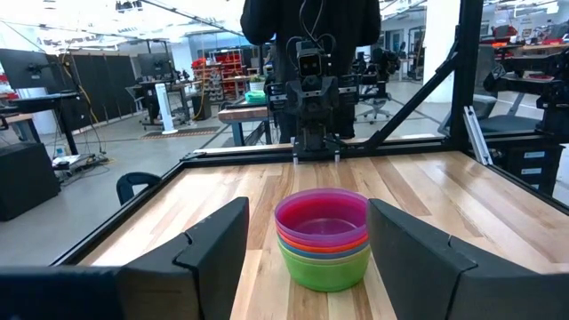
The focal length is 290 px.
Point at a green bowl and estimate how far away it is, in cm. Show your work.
Pixel: (329, 278)
Endpoints: (288, 269), (365, 269)
Apparent size = 365 - 288 = 77 px
Real size ≈ 9.0 cm
Distance = focal length · real size / apparent size = 290 · 9.0 / 77 = 33.9 cm
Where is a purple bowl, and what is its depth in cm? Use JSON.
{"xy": [321, 213], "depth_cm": 39.3}
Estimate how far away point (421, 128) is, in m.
3.880
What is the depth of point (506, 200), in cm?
47.8
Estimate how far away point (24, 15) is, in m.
3.880
